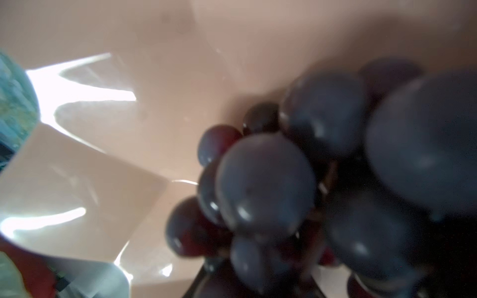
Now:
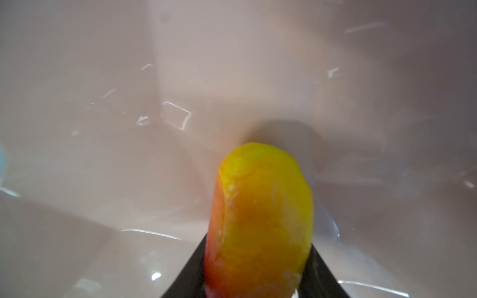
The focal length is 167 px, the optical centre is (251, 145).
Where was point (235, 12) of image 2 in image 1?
out of view
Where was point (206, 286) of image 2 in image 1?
moved
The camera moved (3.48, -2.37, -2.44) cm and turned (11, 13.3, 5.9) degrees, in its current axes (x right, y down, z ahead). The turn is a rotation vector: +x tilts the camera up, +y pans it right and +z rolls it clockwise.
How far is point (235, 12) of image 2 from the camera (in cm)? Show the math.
In image 1: out of view, so can't triangulate
Depth: about 6.3 cm
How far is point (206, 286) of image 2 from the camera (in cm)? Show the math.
In image 1: it moved, so can't triangulate
Depth: about 6.8 cm
